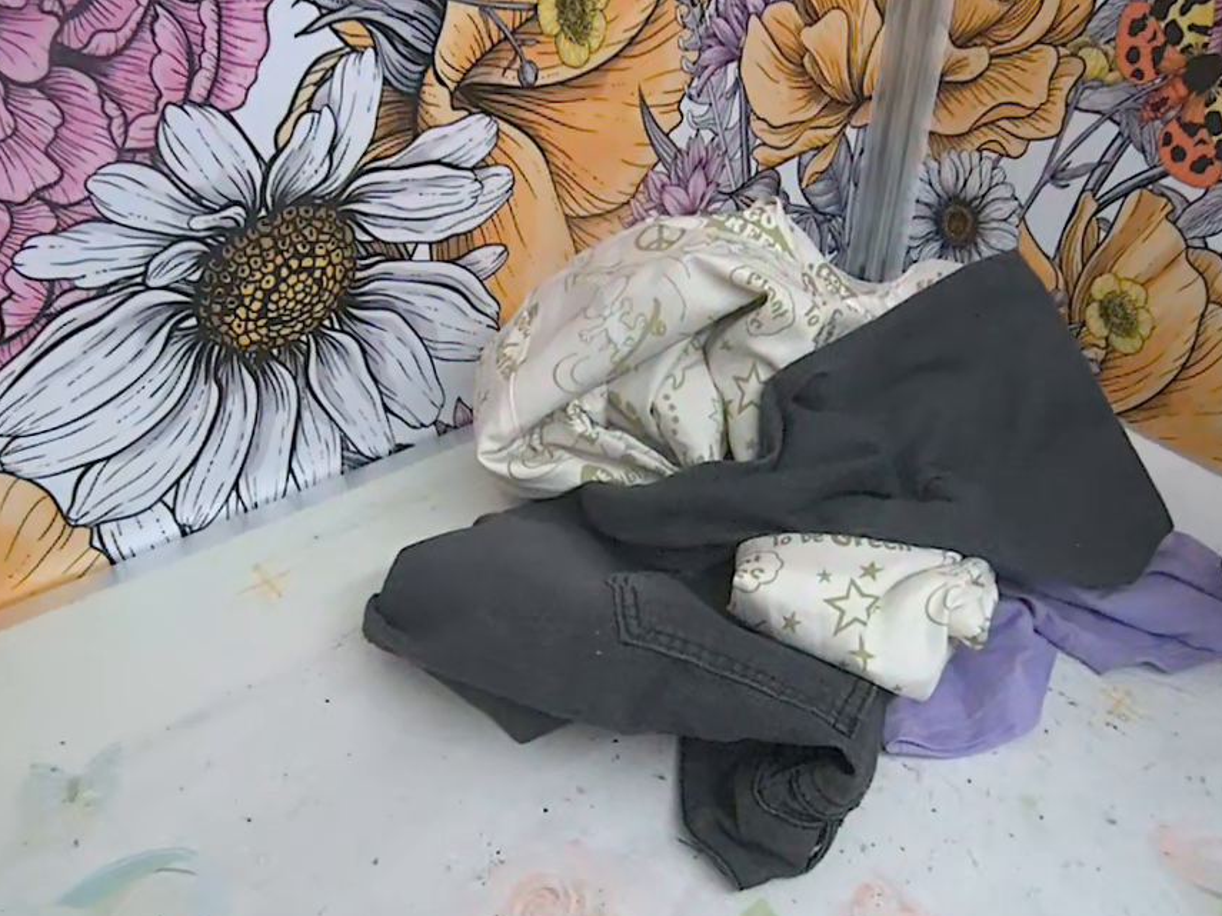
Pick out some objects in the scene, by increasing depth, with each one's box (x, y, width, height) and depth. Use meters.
white star-patterned cloth: [730, 533, 268, 167]; 0.442 m
white star-patterned cloth: [473, 204, 477, 293]; 0.516 m
black pants: [364, 256, 805, 631]; 0.560 m

